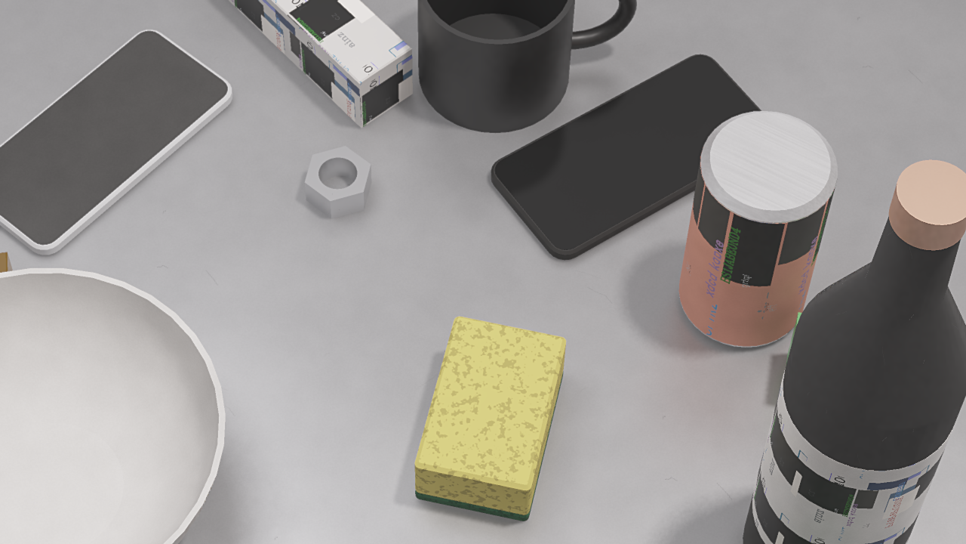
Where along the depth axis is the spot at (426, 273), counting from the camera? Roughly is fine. Roughly 117 centimetres
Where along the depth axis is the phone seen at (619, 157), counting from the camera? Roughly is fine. Roughly 120 centimetres
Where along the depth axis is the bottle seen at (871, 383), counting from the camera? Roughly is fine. Roughly 90 centimetres
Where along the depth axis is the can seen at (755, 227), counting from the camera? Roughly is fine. Roughly 105 centimetres
